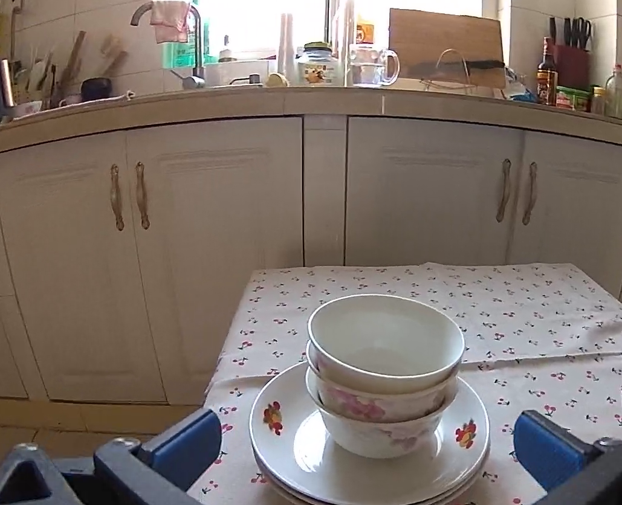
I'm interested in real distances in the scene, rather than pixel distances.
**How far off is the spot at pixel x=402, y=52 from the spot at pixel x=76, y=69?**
Between the spot at pixel x=76, y=69 and the spot at pixel x=402, y=52, the distance is 1001 millimetres.

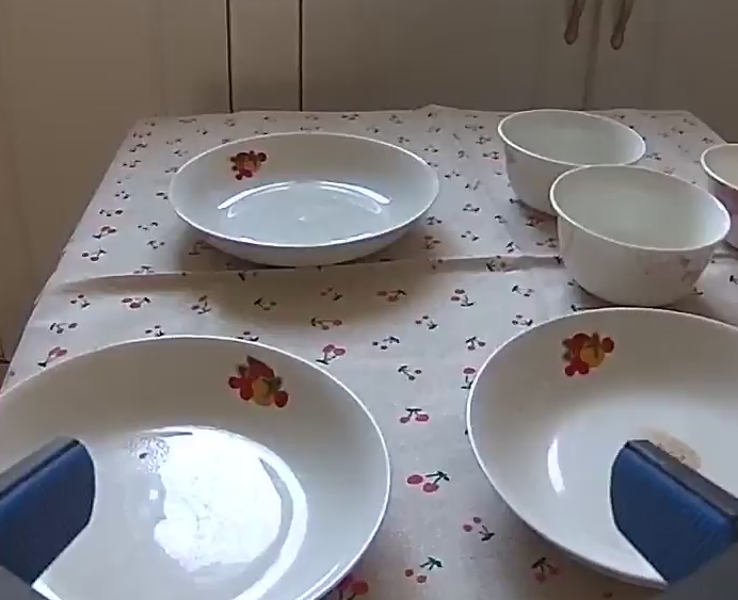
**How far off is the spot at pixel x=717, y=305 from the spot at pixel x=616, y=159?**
Between the spot at pixel x=616, y=159 and the spot at pixel x=717, y=305, the distance is 156 millimetres.

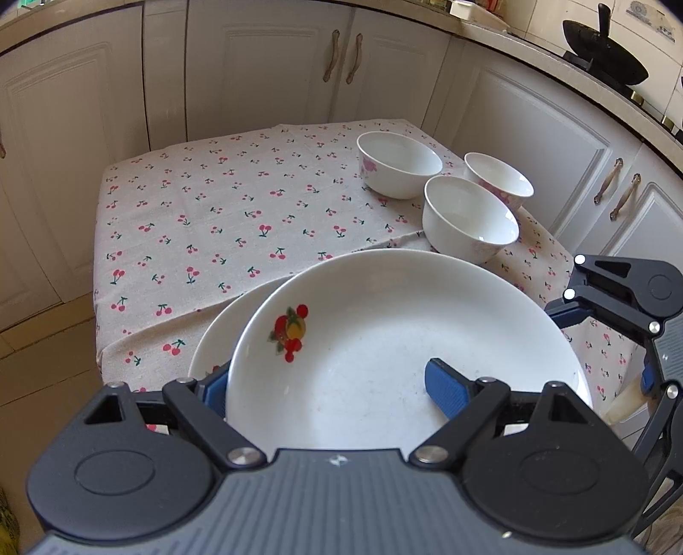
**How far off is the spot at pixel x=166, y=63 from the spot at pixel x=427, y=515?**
Between the spot at pixel x=427, y=515 and the spot at pixel x=166, y=63, the distance is 692 millimetres.

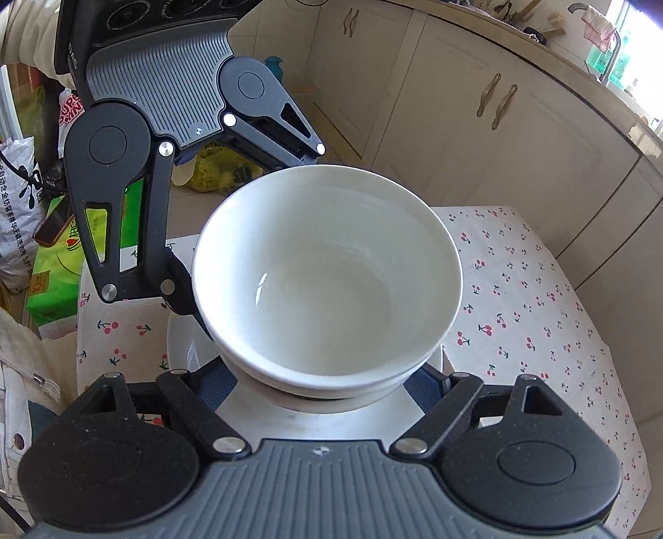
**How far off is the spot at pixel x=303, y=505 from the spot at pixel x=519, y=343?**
Between the spot at pixel x=519, y=343 and the spot at pixel x=303, y=505, the distance is 312 millimetres.

